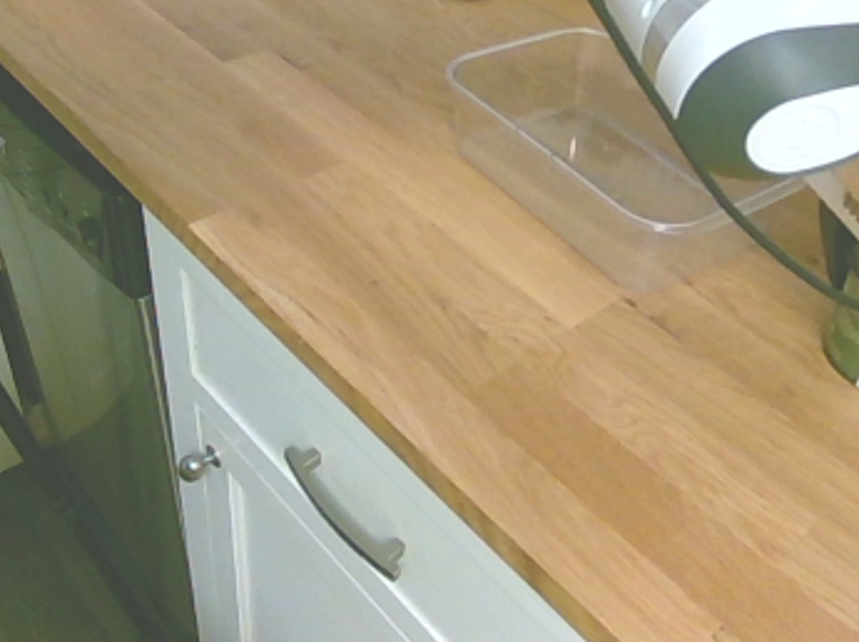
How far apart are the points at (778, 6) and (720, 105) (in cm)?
4.5
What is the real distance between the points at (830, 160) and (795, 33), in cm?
6.5
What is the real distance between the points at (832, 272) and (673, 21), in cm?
29.9
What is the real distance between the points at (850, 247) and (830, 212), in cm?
3.3
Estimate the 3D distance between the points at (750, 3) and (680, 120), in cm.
5.5
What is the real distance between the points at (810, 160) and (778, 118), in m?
0.03
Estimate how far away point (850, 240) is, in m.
0.62
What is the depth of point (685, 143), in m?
0.42
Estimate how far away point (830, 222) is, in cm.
62.1
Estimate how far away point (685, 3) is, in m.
0.42
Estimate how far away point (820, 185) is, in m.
0.60
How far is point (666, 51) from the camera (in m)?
0.42
